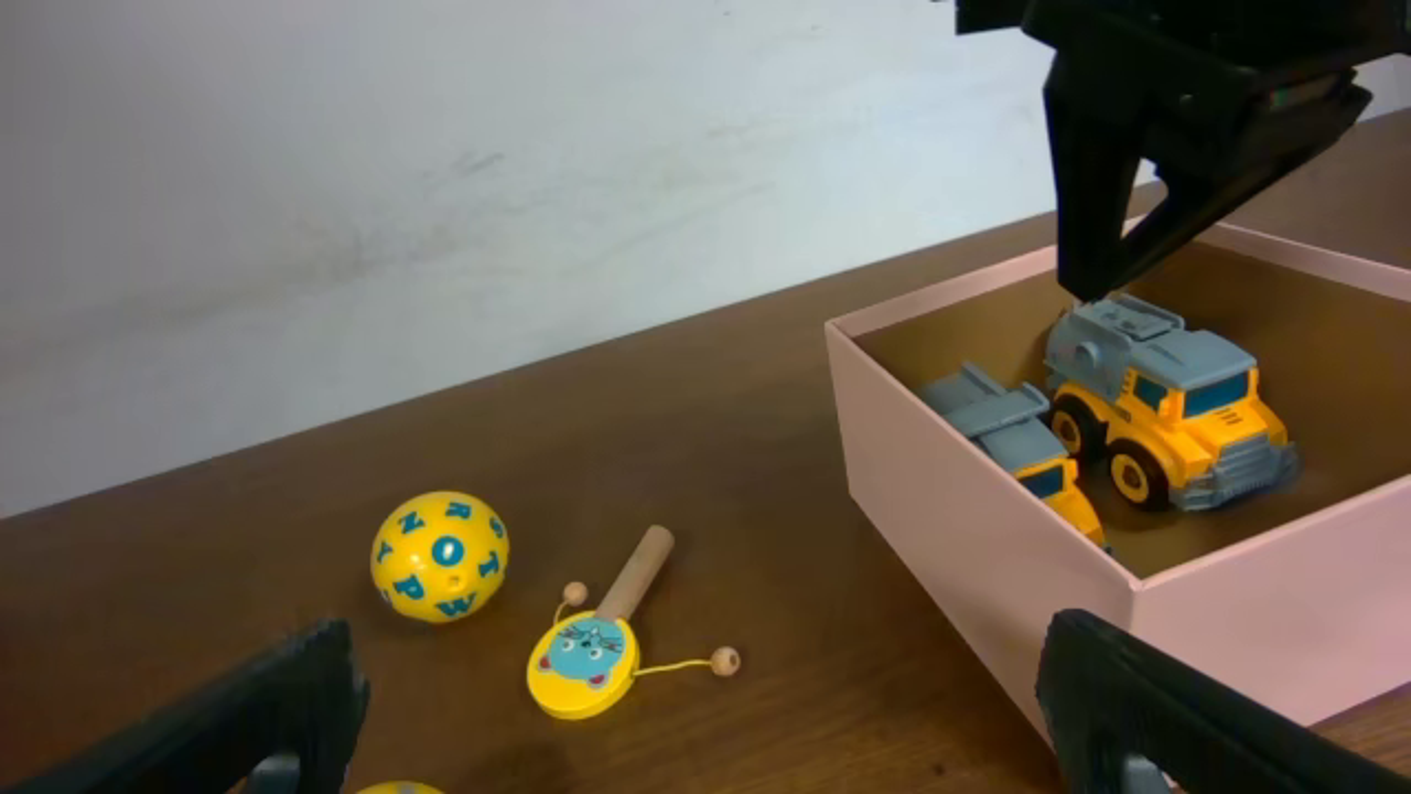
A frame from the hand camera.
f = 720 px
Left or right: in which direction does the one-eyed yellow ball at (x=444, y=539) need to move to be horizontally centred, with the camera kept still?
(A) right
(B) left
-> A
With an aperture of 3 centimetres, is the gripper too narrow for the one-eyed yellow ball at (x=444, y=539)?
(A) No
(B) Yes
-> B
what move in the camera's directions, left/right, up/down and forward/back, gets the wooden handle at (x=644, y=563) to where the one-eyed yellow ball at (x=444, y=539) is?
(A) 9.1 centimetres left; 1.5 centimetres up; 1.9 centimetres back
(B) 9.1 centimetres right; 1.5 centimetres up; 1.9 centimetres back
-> A
